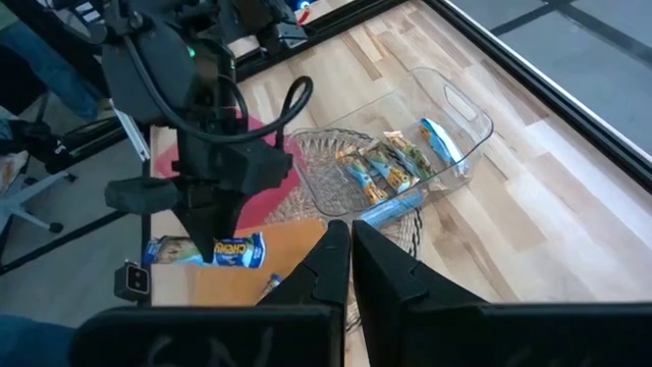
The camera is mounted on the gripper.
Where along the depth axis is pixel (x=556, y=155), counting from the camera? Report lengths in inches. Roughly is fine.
Maybe 19 in.
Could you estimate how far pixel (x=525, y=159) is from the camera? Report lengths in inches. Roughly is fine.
It's roughly 19 in from the lens.
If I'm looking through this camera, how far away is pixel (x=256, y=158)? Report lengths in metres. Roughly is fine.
Roughly 0.29 m from the viewpoint.
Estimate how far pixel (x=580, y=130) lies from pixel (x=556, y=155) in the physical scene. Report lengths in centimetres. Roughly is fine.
My estimate is 5 cm.
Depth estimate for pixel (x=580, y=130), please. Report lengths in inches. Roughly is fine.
Close to 19 in.
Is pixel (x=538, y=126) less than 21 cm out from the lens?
no
